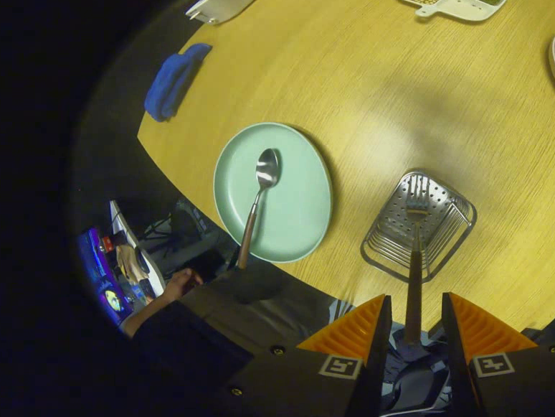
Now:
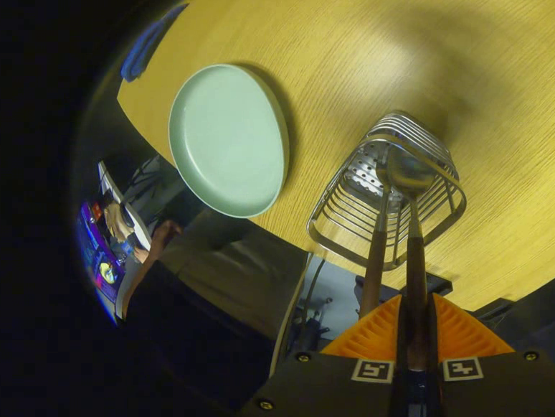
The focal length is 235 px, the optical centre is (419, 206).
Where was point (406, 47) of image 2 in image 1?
[416, 119]
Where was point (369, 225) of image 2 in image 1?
[399, 266]
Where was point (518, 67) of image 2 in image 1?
[496, 124]
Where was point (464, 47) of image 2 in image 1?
[456, 114]
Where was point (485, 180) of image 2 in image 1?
[489, 216]
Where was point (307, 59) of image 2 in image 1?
[343, 129]
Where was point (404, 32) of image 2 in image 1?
[413, 108]
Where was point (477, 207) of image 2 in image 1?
[487, 241]
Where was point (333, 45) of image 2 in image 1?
[362, 119]
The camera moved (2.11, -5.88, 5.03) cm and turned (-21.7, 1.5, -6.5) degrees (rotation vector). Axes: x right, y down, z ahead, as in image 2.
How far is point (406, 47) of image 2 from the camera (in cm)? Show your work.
Match in image 1: (416, 119)
Lens distortion: too large to triangulate
Estimated depth ~ 16.5 cm
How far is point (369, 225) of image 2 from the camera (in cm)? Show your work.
Match in image 1: (399, 266)
Lens distortion: too large to triangulate
Estimated depth ~ 28.2 cm
